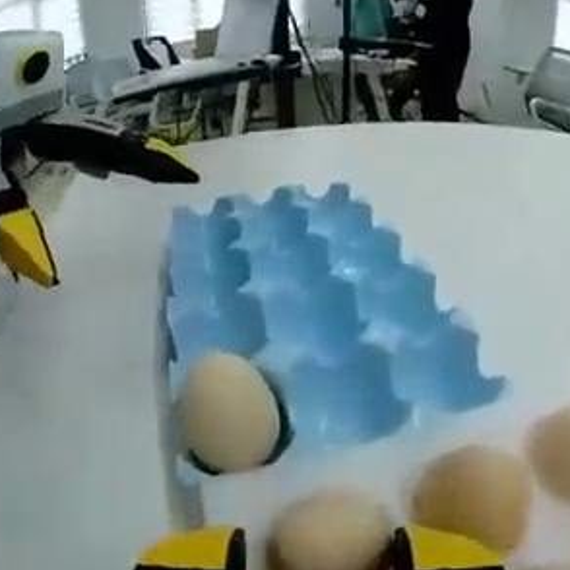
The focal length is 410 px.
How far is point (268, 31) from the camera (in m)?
0.504
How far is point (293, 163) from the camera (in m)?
0.456
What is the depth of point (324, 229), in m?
0.250
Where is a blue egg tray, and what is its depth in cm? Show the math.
Position in the image: (287, 282)
Edge pixels: (171, 343), (434, 295)
Size in the image = √((434 − 171)² + (343 − 295)²) = 267 px
True size ≈ 14.0 cm
Depth = focal length × true size / size in the image = 410 × 14.0 / 267 = 21.5 cm
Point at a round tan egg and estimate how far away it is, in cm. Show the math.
Position in the image: (227, 408)
Edge pixels: (212, 353), (243, 469)
Size in the image = √((243 − 212)² + (469 − 353)²) = 120 px
True size ≈ 4.5 cm
Depth = focal length × true size / size in the image = 410 × 4.5 / 120 = 15.4 cm
